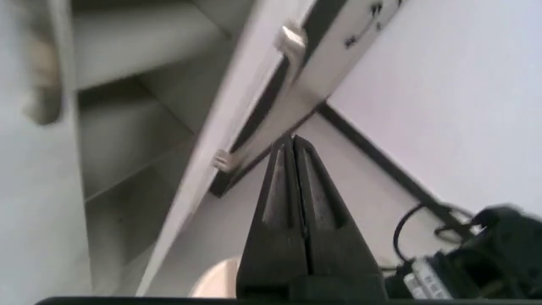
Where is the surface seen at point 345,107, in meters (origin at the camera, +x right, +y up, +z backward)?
(0.270, 0.170, -0.973)

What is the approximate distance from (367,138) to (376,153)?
63mm

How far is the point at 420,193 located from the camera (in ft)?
3.11

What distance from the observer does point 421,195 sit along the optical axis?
949mm

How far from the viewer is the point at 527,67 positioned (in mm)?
683

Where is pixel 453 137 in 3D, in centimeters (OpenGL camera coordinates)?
(55.8, 5.3, -82.0)

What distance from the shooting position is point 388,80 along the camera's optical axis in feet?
2.82

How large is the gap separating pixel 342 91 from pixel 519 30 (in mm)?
469

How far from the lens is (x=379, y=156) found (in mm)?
966

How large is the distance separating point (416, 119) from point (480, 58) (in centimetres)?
22.4

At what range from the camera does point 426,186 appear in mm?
926

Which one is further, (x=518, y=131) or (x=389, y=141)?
(x=389, y=141)

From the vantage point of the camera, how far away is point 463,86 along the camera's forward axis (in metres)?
0.76

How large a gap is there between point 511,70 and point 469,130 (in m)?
0.18

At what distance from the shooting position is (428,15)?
73.1cm

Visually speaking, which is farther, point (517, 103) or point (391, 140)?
point (391, 140)

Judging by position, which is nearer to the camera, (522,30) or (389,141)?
(522,30)

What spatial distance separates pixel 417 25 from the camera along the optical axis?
75.7 cm

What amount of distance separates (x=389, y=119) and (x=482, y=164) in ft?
0.97

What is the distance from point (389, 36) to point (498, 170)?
0.51m

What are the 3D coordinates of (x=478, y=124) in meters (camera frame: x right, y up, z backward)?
(0.600, 0.087, -0.777)
